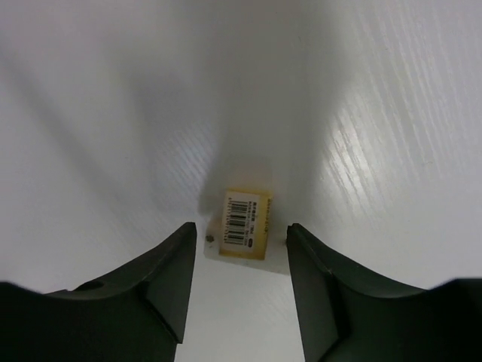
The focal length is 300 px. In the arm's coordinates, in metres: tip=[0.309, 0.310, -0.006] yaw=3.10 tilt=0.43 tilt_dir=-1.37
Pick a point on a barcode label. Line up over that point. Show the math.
Barcode label: pixel (242, 205)
Going straight down, the gripper lands at: (240, 227)
Error right in the picture ≈ 0.001 m
Error up in the picture ≈ 0.016 m
Picture right, in the arm's axes = (cos(yaw), sin(yaw)) = (cos(3.10), sin(3.10)) = (-0.999, 0.042)
Picture up, in the arm's axes = (-sin(yaw), cos(yaw)) = (-0.042, -0.999)
Move = error right × picture right + error up × picture up = 0.001 × (-0.999, 0.042) + 0.016 × (-0.042, -0.999) = (-0.002, -0.016) m
Target = tip + move = (0.309, 0.310) + (-0.002, -0.016) = (0.307, 0.294) m
Length of the move = √((-0.002)² + (-0.016)²) = 0.016 m
Already lined up (within 0.02 m)? 0.016 < 0.02, so yes
